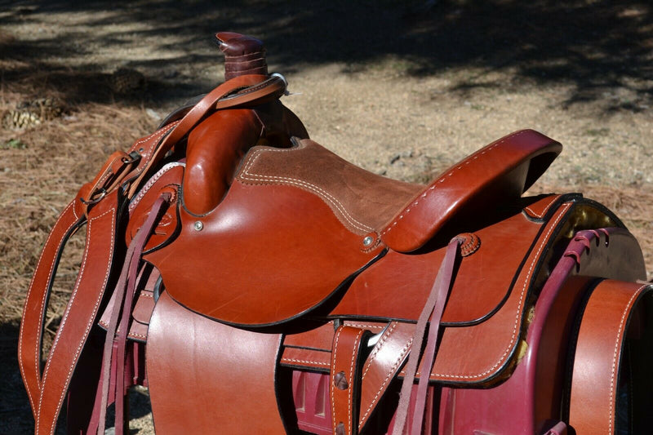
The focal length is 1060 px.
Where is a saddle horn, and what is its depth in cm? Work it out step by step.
Position in the image: (242, 55)
Edges: (215, 33), (267, 74)
Size in the image = sqrt((267 - 215)^2 + (74 - 33)^2) = 66 px
Physical size ≈ 8.8 cm
Depth = focal length * physical size / size in the image = 1060 * 8.8 / 66 = 141.3 cm
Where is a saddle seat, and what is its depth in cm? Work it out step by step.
Position in the image: (322, 224)
Edges: (162, 272), (557, 152)
Size in the image = sqrt((557 - 162)^2 + (272 - 152)^2) = 413 px
Physical size ≈ 49.3 cm
Depth = focal length * physical size / size in the image = 1060 * 49.3 / 413 = 126.5 cm
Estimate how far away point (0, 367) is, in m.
1.870
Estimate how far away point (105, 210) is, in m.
1.390
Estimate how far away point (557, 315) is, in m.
1.178
